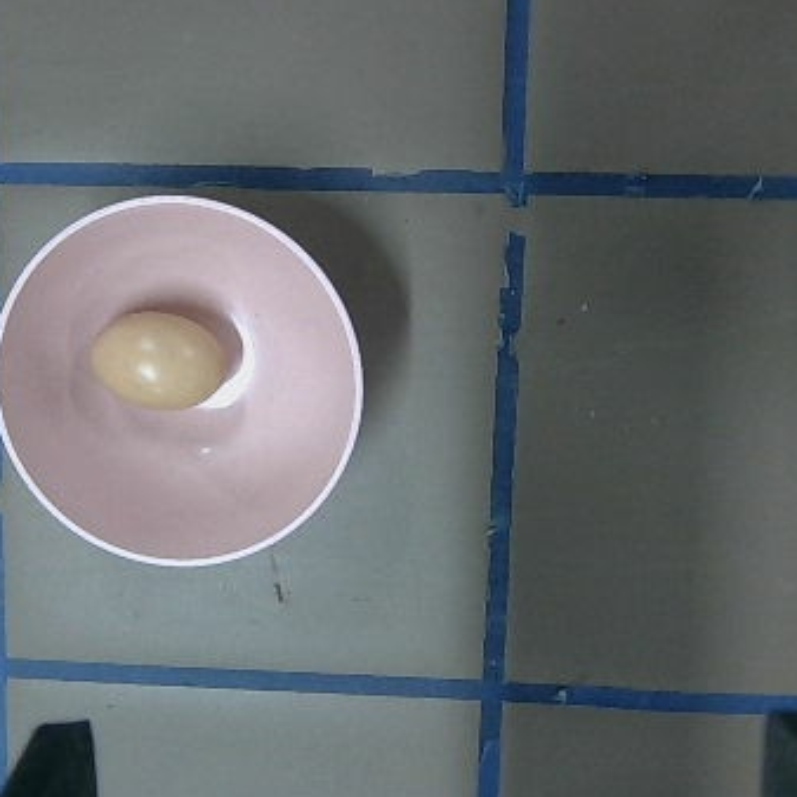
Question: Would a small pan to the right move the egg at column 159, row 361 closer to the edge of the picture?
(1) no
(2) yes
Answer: 2

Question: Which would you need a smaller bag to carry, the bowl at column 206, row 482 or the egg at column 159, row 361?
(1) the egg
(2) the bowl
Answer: 1

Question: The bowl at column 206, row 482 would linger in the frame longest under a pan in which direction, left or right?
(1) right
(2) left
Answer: 2

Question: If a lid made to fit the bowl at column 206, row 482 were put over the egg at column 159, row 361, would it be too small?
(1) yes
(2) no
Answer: 2

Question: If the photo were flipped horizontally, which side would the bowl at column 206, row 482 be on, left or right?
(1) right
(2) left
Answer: 1

